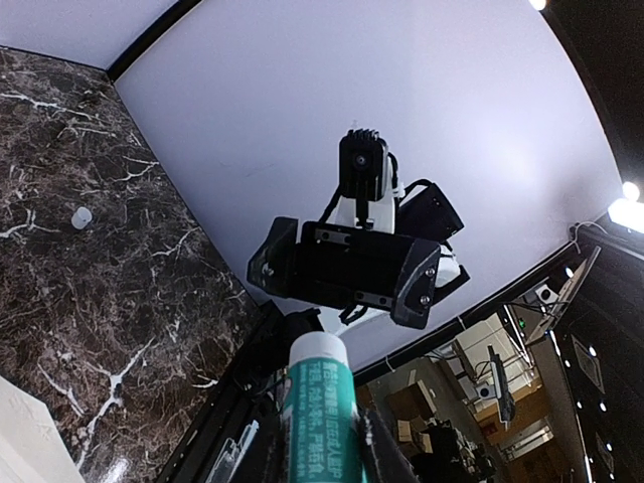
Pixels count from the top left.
Work out how far the small white cap seen at (82, 216) is from the camera's viewpoint.
39.9 cm.
the depth at the spot at (47, 352)?
27.7 cm.
Measure the spot at (265, 449) to the small white cap seen at (82, 216), straight line.
45.4 cm.
How far is the spot at (364, 248) from the spot at (333, 327)?
33.1 cm.
If you stretched a string from the spot at (356, 134) straight to the spot at (212, 71), how long would it be?
62.8 cm.
